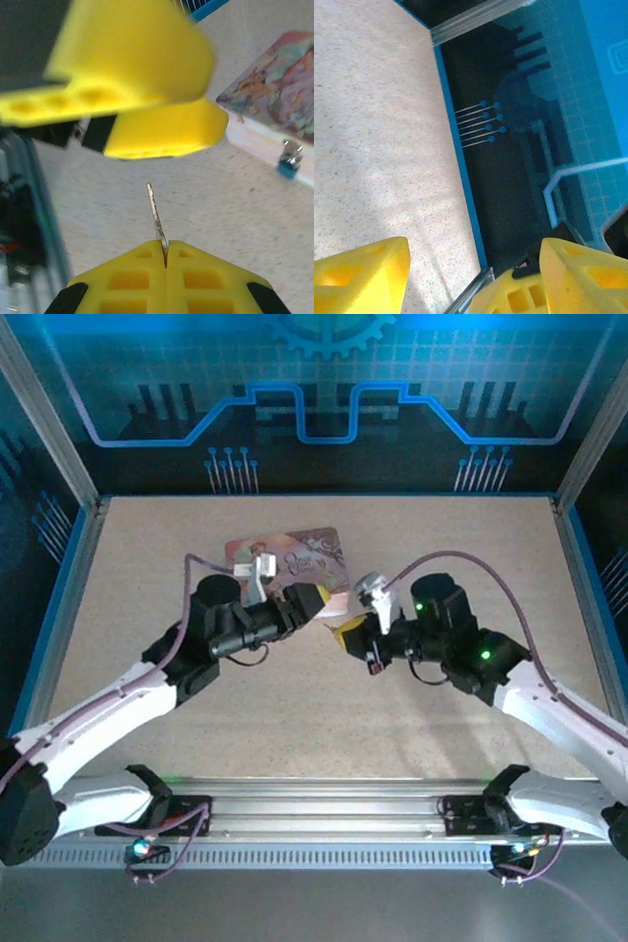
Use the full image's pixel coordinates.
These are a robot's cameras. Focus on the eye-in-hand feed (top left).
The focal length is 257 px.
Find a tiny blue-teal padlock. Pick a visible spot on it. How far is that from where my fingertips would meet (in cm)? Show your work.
Where the fingertips would meet: pixel (166, 254), depth ≈ 9.3 cm
Tiny blue-teal padlock: pixel (289, 163), depth ≈ 30.7 cm
Ahead = object depth − fingertip depth = 30.7 − 9.3 = 21.4 cm
Right of the fingertips ≈ 15.2 cm
Down from the fingertips ≈ -3.0 cm
Total distance = √(ahead² + right² + down²) = √(21.4² + 15.2² + (-3.0)²) = 26.4 cm
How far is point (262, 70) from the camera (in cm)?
35.8
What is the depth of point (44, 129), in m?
0.120
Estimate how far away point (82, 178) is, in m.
0.490
